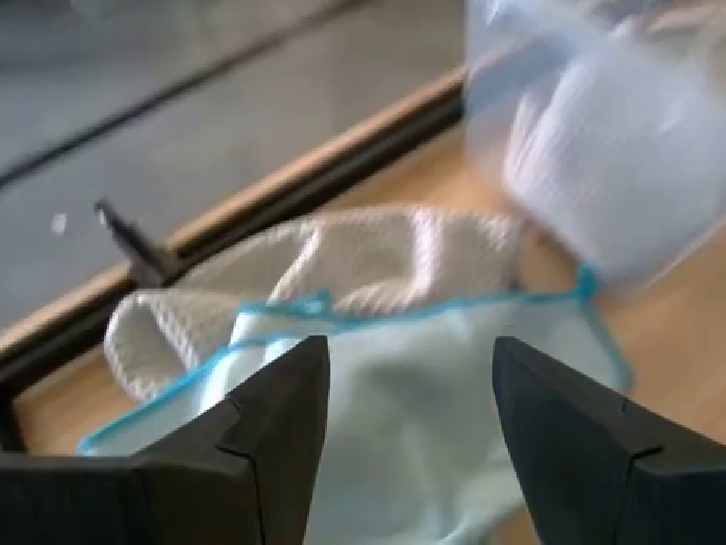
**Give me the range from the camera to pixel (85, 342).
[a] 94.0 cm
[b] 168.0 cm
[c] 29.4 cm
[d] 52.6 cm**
c

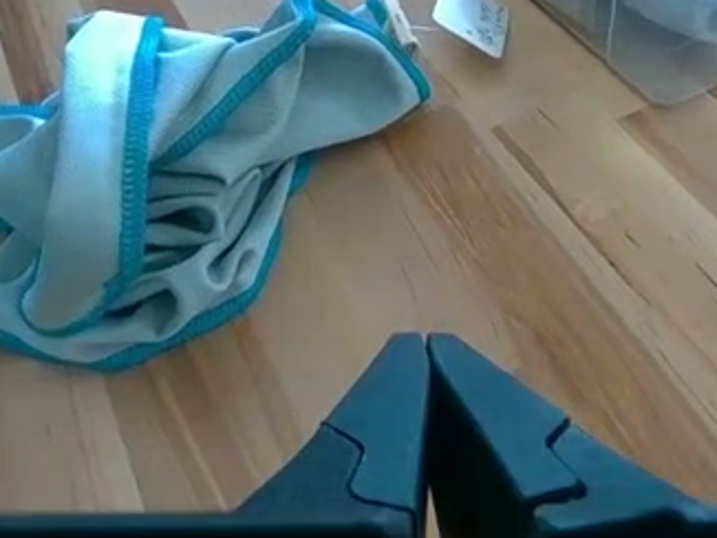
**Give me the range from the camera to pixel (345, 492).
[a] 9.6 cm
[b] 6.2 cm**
b

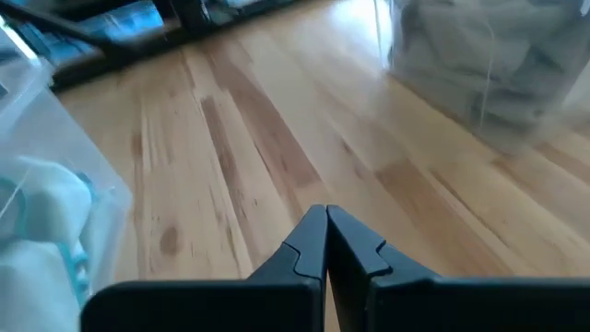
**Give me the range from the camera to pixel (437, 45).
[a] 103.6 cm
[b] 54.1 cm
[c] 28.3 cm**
c

